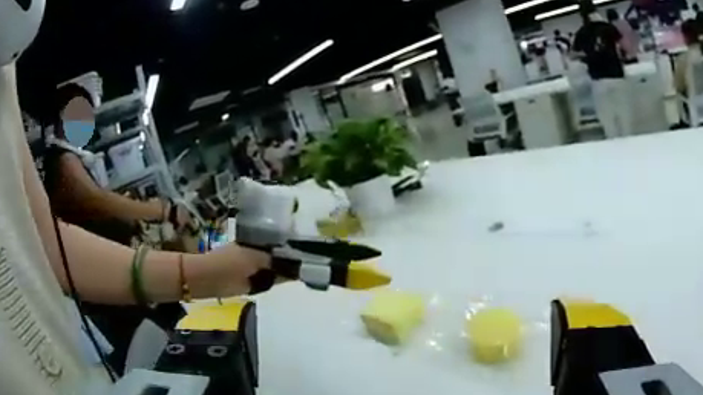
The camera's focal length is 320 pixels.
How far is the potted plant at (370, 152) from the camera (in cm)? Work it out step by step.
True size ≈ 26.6 cm
Opposite edges: (342, 187), (396, 121)
Size in pixels = √((396 − 342)² + (187 − 121)²) = 85 px
Depth = focal length × true size / size in pixels = 320 × 26.6 / 85 = 100.1 cm
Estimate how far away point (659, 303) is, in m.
0.294
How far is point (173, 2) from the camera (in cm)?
204.1
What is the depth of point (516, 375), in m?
0.303
